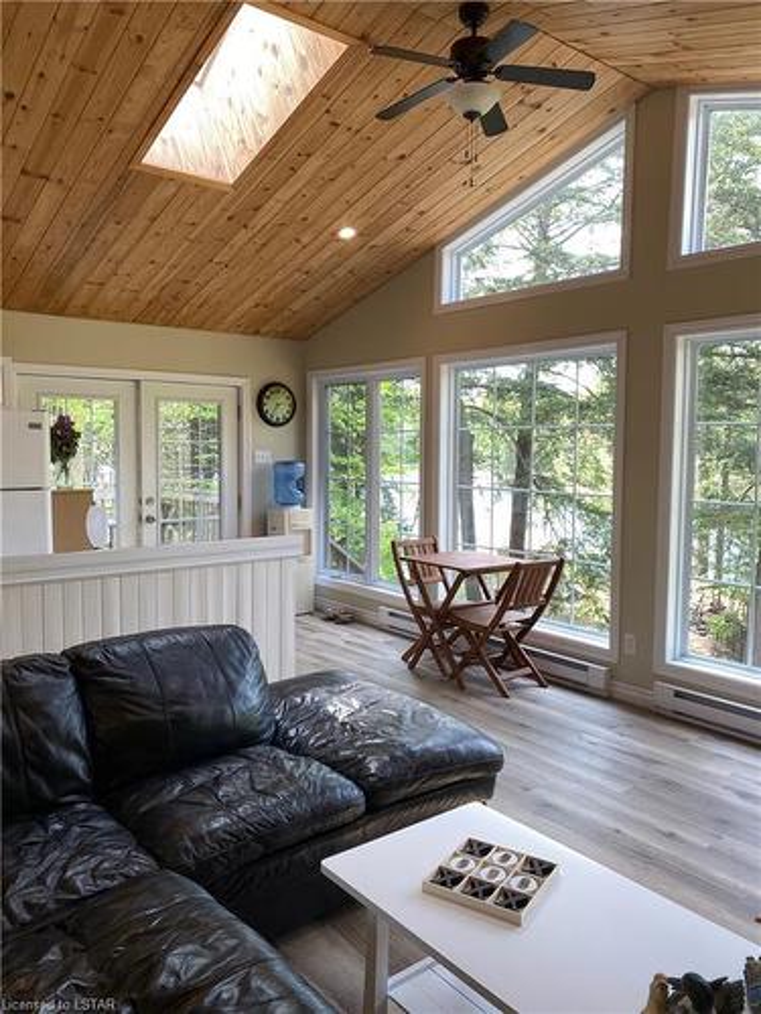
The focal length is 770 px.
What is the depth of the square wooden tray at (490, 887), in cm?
179.5
